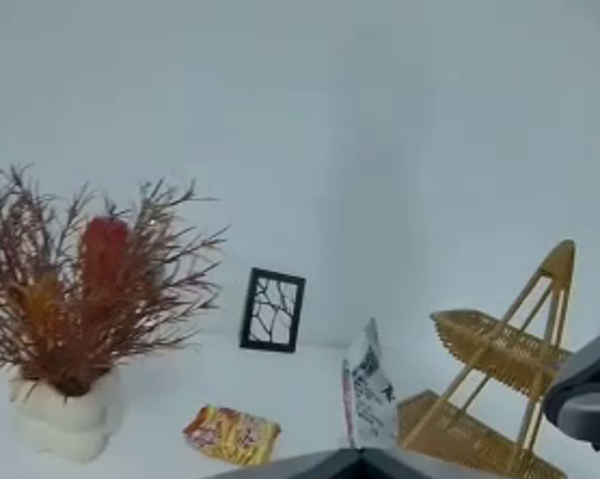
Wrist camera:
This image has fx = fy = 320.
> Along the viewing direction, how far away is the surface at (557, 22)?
643mm
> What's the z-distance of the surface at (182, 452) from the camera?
305mm
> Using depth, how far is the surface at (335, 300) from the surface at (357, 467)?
587mm
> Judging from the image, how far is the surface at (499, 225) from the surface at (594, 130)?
416mm
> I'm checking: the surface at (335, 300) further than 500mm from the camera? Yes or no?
Yes
